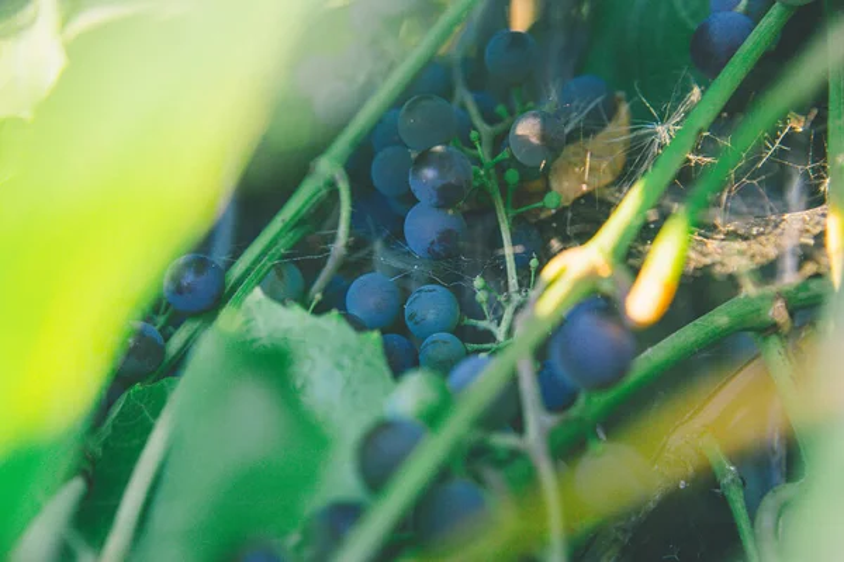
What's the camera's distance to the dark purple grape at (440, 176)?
273 millimeters

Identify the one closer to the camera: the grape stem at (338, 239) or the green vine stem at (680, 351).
the green vine stem

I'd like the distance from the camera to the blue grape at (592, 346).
209 millimeters

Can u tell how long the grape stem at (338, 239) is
30 millimeters

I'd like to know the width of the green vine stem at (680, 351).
5 millimeters

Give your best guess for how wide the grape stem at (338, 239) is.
3 millimeters

